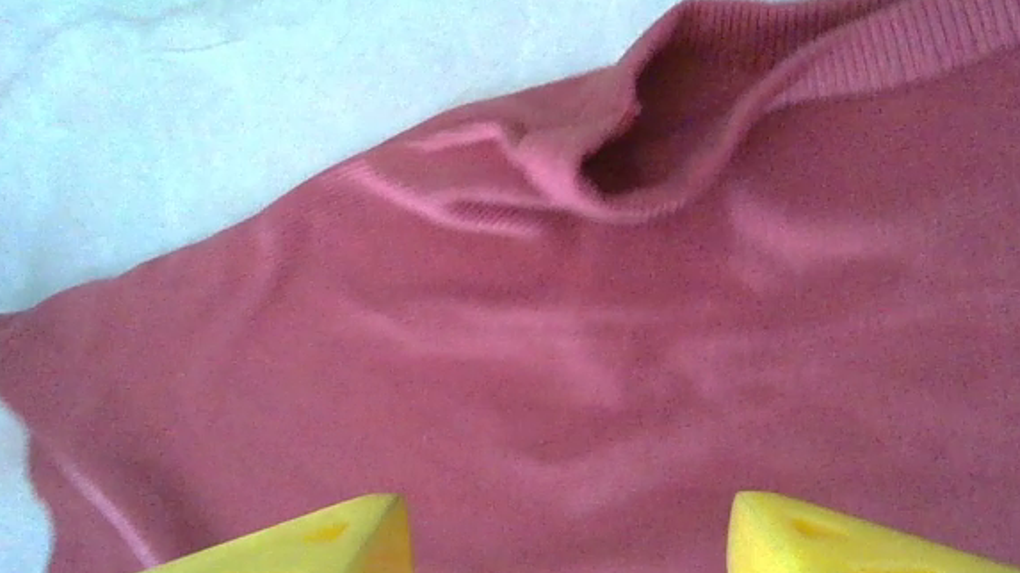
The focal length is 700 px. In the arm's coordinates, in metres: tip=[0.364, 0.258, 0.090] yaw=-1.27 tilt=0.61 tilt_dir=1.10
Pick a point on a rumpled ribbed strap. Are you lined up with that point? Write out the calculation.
Rumpled ribbed strap: pixel (978, 13)
Going straight down, the gripper lands at: (712, 405)
Offset right in the picture: about 0.052 m
Offset up in the picture: about 0.079 m
Picture right, in the arm's axes = (cos(yaw), sin(yaw)) = (cos(-1.27), sin(-1.27)) = (0.296, -0.955)
Picture up, in the arm's axes = (-sin(yaw), cos(yaw)) = (0.955, 0.296)
Move = offset right * picture right + offset up * picture up = 0.052 * (0.296, -0.955) + 0.079 * (0.955, 0.296) = (0.091, -0.026) m
New position = tip + move = (0.364, 0.258) + (0.091, -0.026) = (0.455, 0.232) m
Distance to move = sqrt(0.091^2 + (-0.026)^2) = 0.095 m
Lined up (within 0.02 m)? 0.095 >= 0.02, so no
